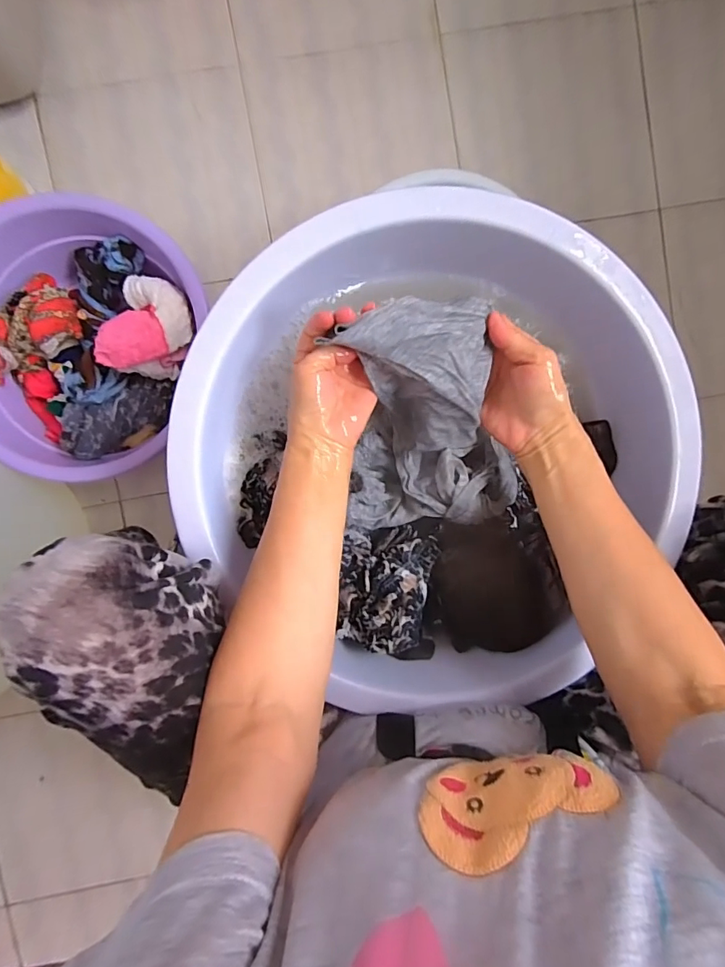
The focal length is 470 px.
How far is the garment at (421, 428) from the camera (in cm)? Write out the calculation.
Endpoints: (407, 298), (436, 518)
Real size ≈ 18.9 cm
Size in the image = √((436 - 407)² + (518 - 298)²) = 222 px
Depth = focal length · real size / size in the image = 470 · 18.9 / 222 = 40.0 cm
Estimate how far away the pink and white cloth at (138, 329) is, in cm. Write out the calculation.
Endpoints: (161, 278), (123, 373)
Real size ≈ 12.8 cm
Size in the image = √((161 - 123)² + (373 - 278)²) = 102 px
Depth = focal length · real size / size in the image = 470 · 12.8 / 102 = 59.0 cm
